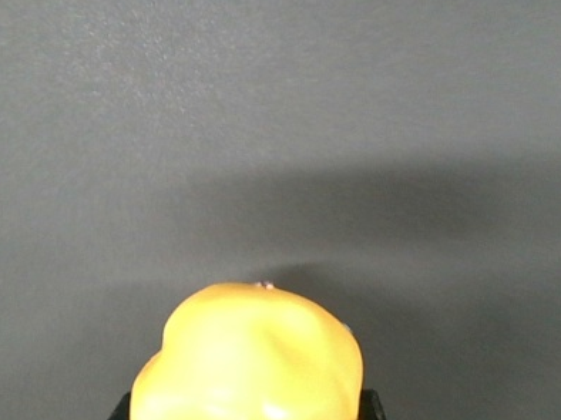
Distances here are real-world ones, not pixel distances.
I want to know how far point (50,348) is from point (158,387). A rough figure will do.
Roughly 9 cm.
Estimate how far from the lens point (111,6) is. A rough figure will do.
Roughly 18 cm.
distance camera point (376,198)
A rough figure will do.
Roughly 19 cm.
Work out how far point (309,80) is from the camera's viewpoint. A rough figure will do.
Roughly 18 cm.
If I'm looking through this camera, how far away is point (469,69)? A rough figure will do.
Roughly 18 cm.
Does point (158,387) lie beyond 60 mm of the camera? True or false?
True.
